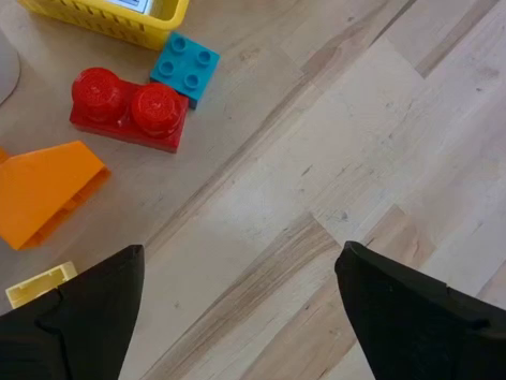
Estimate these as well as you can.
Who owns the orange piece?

Can't tell from the photo.

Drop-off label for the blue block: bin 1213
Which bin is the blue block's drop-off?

The blue block's drop-off is bin 1213.

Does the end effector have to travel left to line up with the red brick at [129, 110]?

Yep

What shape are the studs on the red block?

The studs on the red block are round.

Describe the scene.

Several colorful toy blocks and a yellow basket sit on a light wood-patterned surface, mostly toward the left. Two dark gripper fingers reach in from the bottom of the view. The right side of the surface is mostly clear.

